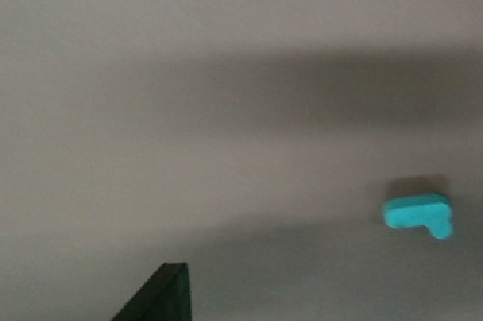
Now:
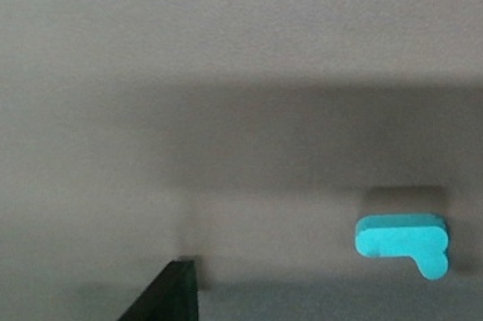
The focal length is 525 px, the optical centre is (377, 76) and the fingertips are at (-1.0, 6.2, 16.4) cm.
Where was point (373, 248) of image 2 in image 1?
[398, 222]
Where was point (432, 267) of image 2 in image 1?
[440, 231]
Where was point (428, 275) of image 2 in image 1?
[438, 236]
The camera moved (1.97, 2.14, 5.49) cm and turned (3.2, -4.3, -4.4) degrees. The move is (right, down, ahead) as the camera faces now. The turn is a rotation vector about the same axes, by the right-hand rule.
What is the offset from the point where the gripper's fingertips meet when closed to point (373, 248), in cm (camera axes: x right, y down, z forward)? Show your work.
In image 1: (398, 222)
Lens distortion: small
Corrected for the turn = (398, 222) rotated by (-3.2, 4.3, 4.4) degrees = (426, 258)
Disparity in x = 426 - 373 = 53 px
Pixels from centre = 426 - 377 = 49 px
Depth = (focal length * move right - pixels from centre * move ahead) / disparity = (525 * 1.97 - 49 * 5.49) / 53 = (1034.25 - 269.01) / 53 = 765.24 / 53 = 14.4 cm
Right of the camera = (x - centre x) * depth / focal length = (373 - 377) * 14.4 / 525 = -0.1 cm
Down from the camera = (y - centre y) * depth / focal length = (248 - 76) * 14.4 / 525 = 4.7 cm
Offset = (right, down, depth) - fingertips = (-0.1, 4.7, 14.4) - (-1.0, 6.2, 16.4) = (0.9, -1.5, -2.0) cm
Between the fingers? maybe
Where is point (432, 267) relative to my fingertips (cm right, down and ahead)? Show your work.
In image 1: (440, 231)
Lens distortion: small
Corrected for the turn = (440, 231) rotated by (-3.2, 4.3, 4.4) degrees = (468, 271)
Disparity in x = 468 - 432 = 36 px
Pixels from centre = 468 - 377 = 91 px
Depth = (focal length * move right - pixels from centre * move ahead) / disparity = (525 * 1.97 - 91 * 5.49) / 36 = (1034.25 - 499.59) / 36 = 534.66 / 36 = 14.9 cm
Right of the camera = (x - centre x) * depth / focal length = (432 - 377) * 14.9 / 525 = 1.6 cm
Down from the camera = (y - centre y) * depth / focal length = (267 - 76) * 14.9 / 525 = 5.4 cm
Offset = (right, down, depth) - fingertips = (1.6, 5.4, 14.9) - (-1.0, 6.2, 16.4) = (2.6, -0.8, -1.5) cm
Between the fingers? maybe
